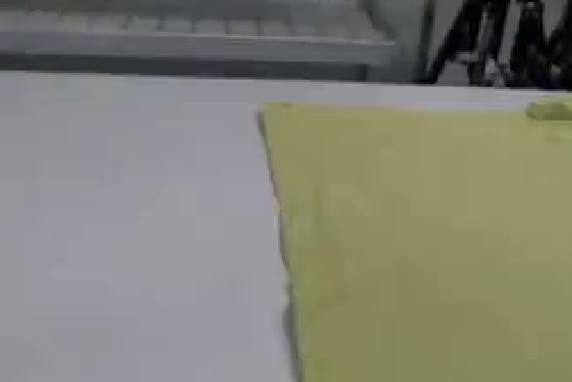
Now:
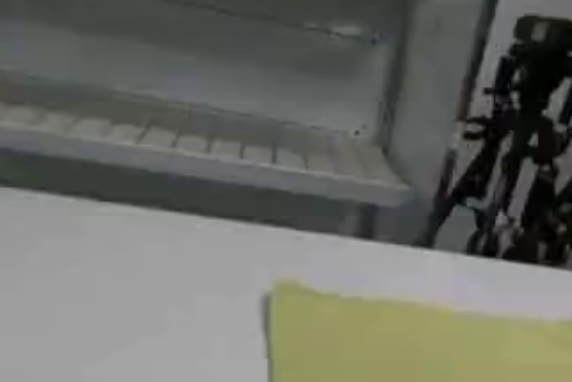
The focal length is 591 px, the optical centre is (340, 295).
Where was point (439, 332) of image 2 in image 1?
[412, 145]
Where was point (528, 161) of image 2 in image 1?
[513, 1]
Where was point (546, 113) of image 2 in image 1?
out of view
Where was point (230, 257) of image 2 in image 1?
[222, 106]
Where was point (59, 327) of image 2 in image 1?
[84, 166]
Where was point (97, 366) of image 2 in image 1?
[120, 189]
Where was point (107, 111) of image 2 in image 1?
[88, 5]
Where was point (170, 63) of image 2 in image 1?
out of view
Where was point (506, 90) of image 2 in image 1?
out of view
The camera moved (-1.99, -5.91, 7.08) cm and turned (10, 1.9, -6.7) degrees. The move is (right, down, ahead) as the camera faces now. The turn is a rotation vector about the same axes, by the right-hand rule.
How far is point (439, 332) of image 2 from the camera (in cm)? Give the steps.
Match in image 1: (412, 145)
Lens distortion: small
Corrected for the turn = (412, 145) rotated by (-10, -1.9, 6.7) degrees = (401, 259)
Parallax in y = 259 − 332 = -73 px
Pixels from centre = 259 − 295 = -36 px
Depth = (focal length × move down − pixels from centre × move ahead) / parallax = (591 × (-5.91) − (-36) × 7.08) / (-73) = (-3492.81 − (-254.88)) / (-73) = -3237.93 / (-73) = 44.4 cm
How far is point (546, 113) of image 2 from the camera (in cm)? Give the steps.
Match in image 1: out of view, so can't triangulate
Depth ≈ 112.3 cm
